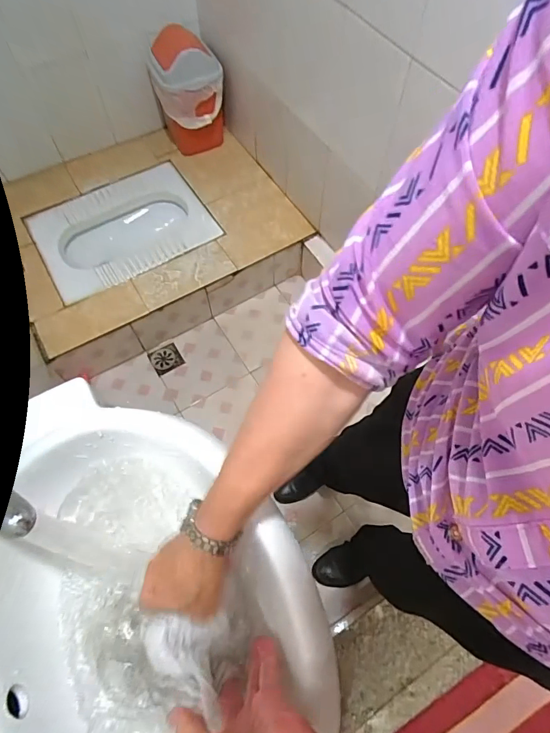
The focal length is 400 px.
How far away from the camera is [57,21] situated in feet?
3.901

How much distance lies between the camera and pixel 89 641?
1.247ft

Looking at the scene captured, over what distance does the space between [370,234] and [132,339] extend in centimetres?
111.6

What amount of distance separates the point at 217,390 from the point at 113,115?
1.131 meters

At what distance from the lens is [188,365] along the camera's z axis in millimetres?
1271

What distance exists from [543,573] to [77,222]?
1.460 m

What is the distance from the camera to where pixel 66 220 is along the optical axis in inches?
50.59

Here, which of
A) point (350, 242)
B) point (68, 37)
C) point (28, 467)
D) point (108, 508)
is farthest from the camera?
point (68, 37)

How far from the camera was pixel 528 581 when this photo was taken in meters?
0.204

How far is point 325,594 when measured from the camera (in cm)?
95.4

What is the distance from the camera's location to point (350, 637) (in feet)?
2.706

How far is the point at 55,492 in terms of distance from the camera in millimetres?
411

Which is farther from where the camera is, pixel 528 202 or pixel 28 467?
pixel 28 467

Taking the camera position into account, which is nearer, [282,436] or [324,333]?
[324,333]

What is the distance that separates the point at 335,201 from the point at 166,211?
613mm

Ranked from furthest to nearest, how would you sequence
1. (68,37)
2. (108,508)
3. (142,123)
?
1. (142,123)
2. (68,37)
3. (108,508)

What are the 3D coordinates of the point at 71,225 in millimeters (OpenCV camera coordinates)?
(-659, -455, 1292)

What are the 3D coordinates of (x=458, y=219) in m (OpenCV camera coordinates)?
(0.075, -0.060, 0.163)

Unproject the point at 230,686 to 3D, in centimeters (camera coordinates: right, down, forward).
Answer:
(-3.9, 27.7, 34.6)

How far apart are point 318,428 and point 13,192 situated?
157.8 centimetres

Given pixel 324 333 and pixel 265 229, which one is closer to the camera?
pixel 324 333

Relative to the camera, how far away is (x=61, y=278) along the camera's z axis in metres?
1.171

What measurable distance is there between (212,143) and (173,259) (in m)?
0.490
